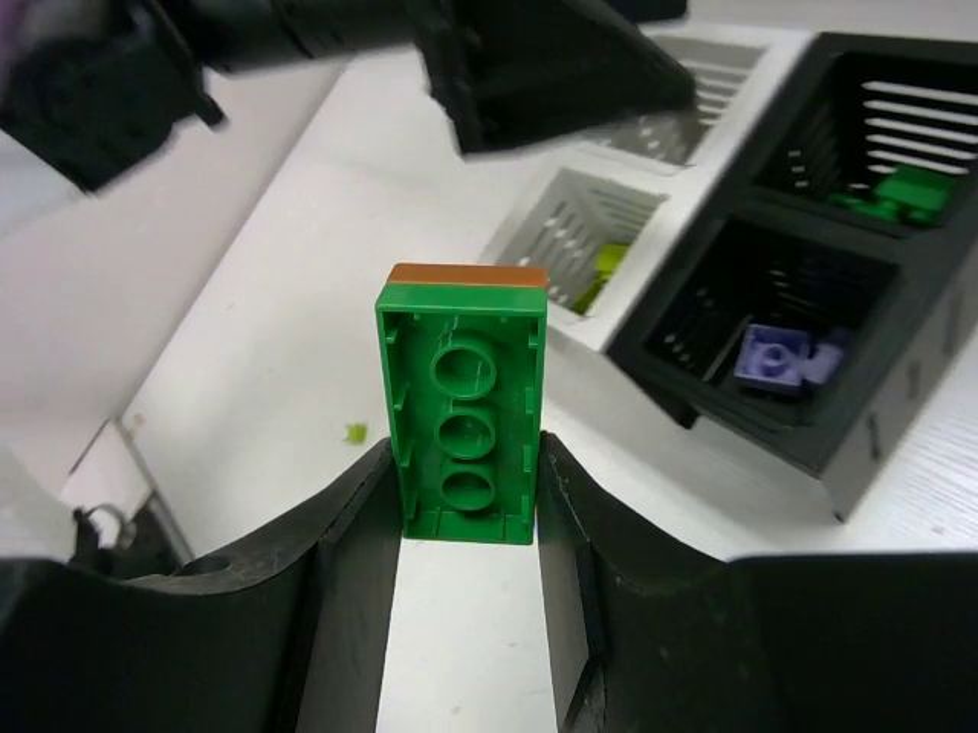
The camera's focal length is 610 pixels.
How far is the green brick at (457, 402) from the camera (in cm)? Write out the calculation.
True size ≈ 3.1 cm
Edge pixels: (387, 399), (539, 407)
Apparent size = √((539 - 387)² + (407 - 399)²) = 152 px
Depth = focal length · true size / apparent size = 610 · 3.1 / 152 = 12.4 cm
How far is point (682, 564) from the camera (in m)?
0.07
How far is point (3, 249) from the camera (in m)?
0.66
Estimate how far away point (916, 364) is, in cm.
25.1
